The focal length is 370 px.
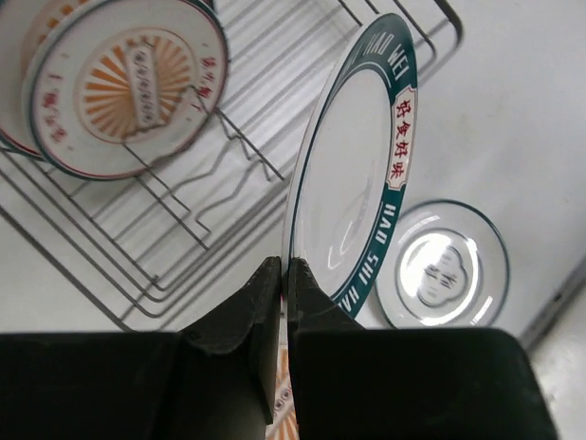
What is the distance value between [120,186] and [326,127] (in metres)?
0.30

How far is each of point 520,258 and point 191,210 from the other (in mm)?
417

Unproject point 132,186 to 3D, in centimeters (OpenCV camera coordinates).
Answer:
(-17.1, -3.6, 39.6)

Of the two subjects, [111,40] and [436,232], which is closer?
[111,40]

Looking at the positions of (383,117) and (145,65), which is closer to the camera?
(383,117)

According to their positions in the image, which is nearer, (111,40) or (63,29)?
(63,29)

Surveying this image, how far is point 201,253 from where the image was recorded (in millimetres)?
406

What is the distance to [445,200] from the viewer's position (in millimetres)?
458

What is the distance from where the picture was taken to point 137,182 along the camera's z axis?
15.64 inches

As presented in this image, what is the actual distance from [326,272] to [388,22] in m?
0.12

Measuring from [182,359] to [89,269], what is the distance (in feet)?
1.32

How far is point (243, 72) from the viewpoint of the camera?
420mm

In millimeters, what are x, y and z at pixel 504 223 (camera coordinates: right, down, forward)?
(274, 4, 472)

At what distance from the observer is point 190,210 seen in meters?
0.41

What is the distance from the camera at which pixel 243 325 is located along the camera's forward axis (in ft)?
0.27

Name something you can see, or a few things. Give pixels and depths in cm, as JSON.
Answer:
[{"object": "teal-banded round white ceramic plate", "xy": [357, 182], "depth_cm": 20.1}]

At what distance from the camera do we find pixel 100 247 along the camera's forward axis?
15.30 inches

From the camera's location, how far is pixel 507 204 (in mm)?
473
